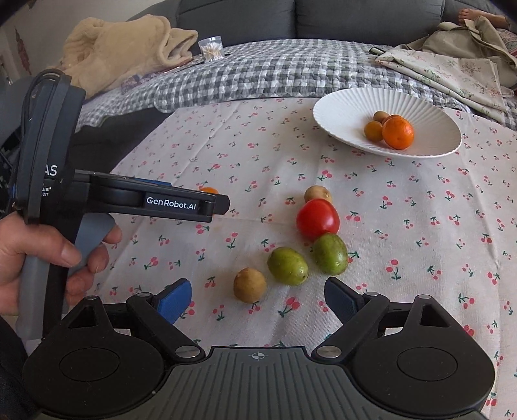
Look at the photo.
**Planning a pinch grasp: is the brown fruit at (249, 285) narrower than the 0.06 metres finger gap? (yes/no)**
Yes.

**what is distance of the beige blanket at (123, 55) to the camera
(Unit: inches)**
Around 31.7 inches.

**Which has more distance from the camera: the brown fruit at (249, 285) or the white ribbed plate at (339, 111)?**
The white ribbed plate is the more distant one.

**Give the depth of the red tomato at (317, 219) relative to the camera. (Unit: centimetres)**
Around 19.9 centimetres.

